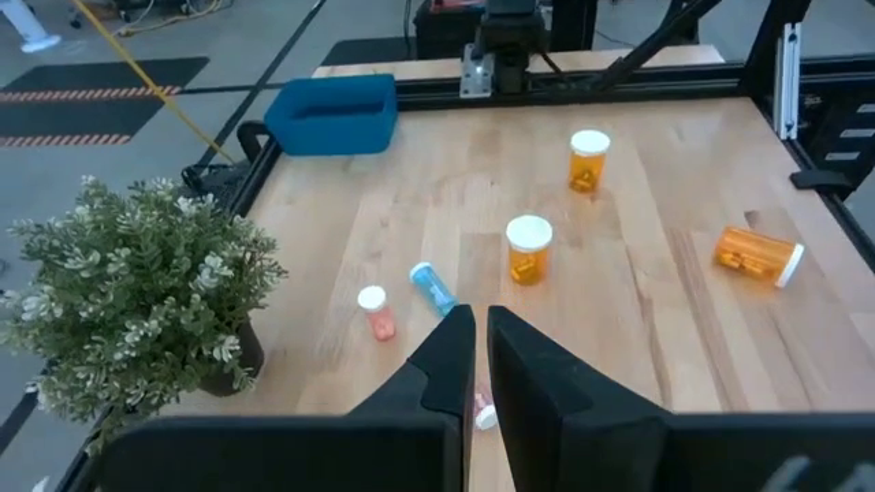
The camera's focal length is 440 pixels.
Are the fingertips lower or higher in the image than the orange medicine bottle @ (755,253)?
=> lower
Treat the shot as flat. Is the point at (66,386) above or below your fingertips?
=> below
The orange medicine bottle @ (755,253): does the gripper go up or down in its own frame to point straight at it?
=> down
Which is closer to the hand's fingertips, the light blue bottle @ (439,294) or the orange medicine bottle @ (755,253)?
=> light blue bottle
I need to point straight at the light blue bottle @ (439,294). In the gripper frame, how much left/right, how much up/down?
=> 13 mm left and 145 mm down
